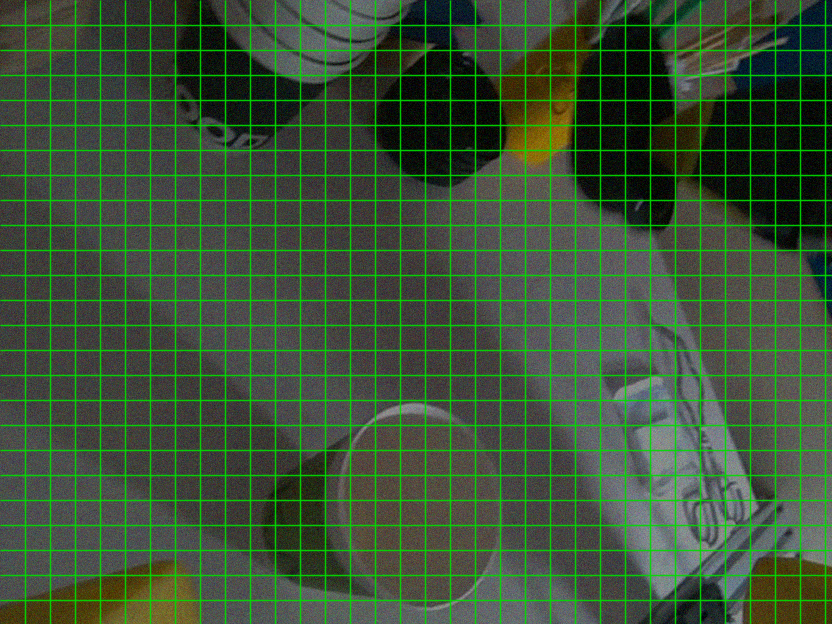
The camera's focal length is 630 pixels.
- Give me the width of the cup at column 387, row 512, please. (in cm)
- 11.0 centimeters
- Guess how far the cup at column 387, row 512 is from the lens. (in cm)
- 34.2 centimeters
